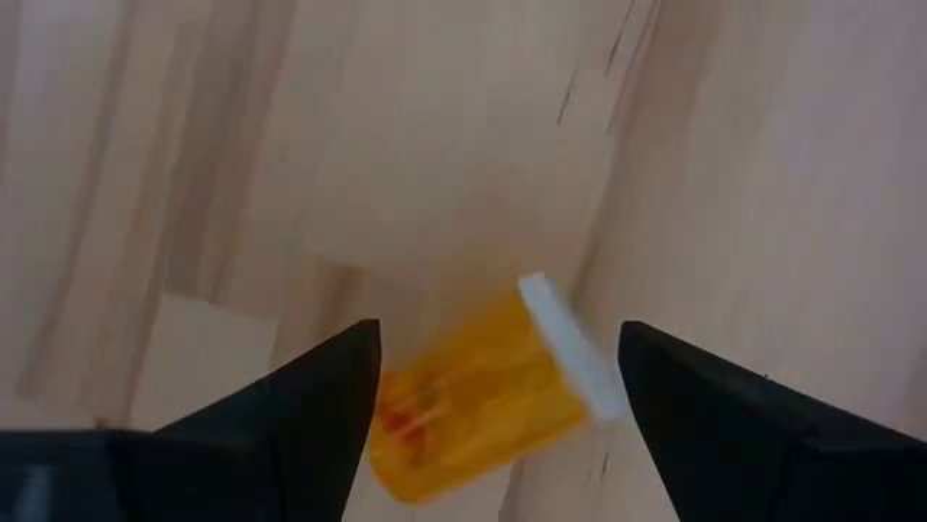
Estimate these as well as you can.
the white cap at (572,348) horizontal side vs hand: right
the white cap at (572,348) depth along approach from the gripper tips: 1.7 in
